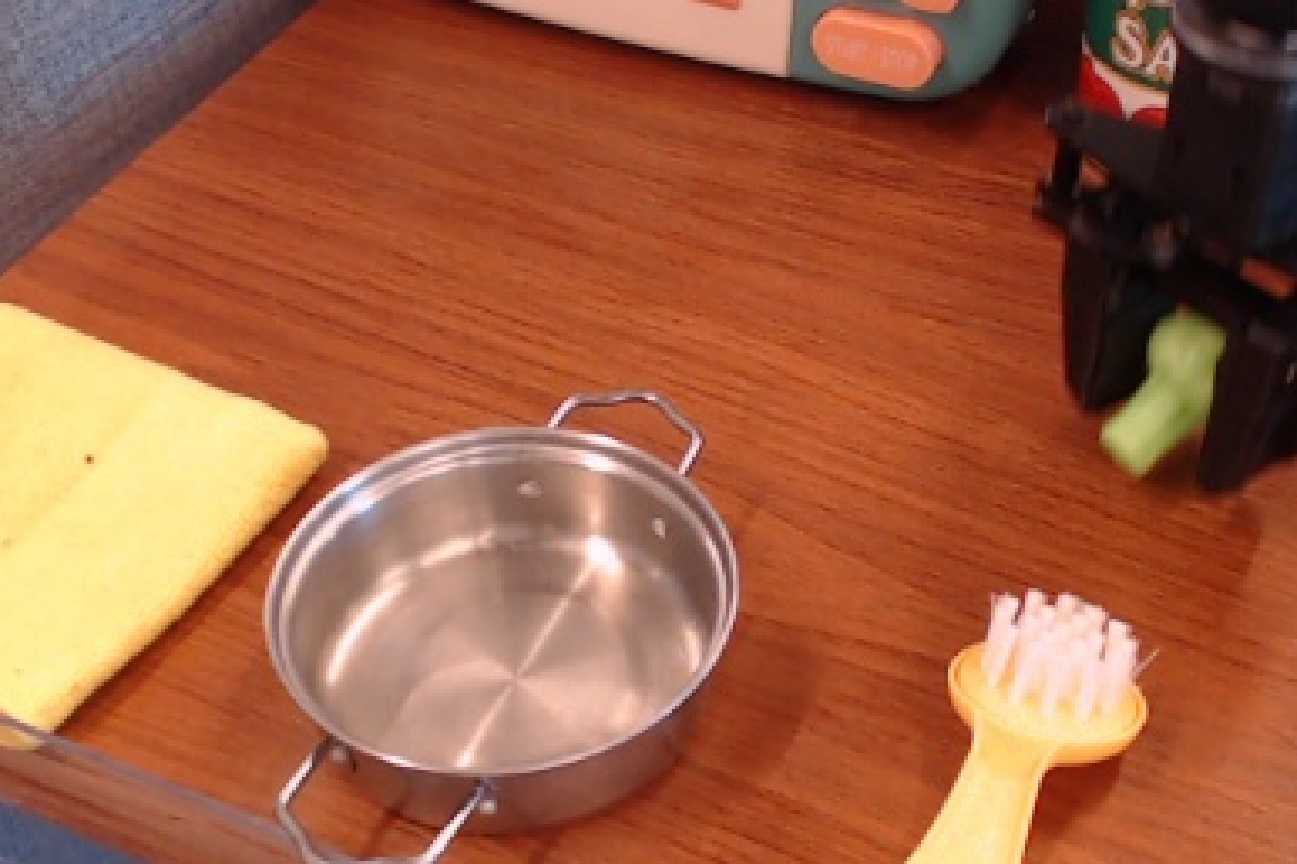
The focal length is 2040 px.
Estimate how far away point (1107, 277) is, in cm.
46.2
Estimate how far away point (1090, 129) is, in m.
0.460
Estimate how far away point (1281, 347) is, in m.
0.430
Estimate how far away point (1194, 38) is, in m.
0.403
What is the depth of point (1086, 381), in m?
0.485
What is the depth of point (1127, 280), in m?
0.467
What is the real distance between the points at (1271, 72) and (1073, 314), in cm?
9.2
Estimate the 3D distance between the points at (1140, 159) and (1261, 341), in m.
0.051
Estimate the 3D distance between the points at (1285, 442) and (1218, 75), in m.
0.098
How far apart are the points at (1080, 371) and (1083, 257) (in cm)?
3.2
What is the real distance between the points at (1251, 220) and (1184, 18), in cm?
4.5
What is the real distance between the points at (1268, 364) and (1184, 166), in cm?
4.6
